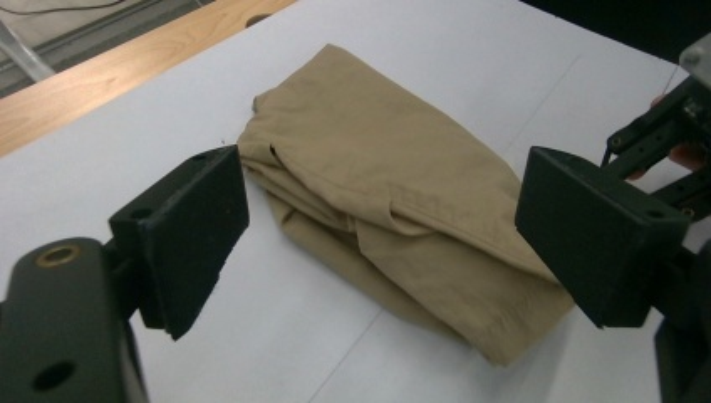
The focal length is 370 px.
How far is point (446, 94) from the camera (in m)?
0.360
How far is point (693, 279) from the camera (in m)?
0.063
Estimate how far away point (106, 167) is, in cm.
28.6
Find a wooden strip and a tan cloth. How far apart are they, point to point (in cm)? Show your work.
Wooden strip: at (47, 104), depth ≈ 34.6 cm
Tan cloth: at (393, 192), depth ≈ 21.9 cm
Difference in the image plane ≈ 32.9 cm
Depth difference = 34.6 - 21.9 = 12.7 cm
Total distance = sqrt(difference in the image plane^2 + depth difference^2) = sqrt(32.9^2 + 12.7^2) = 35.3 cm
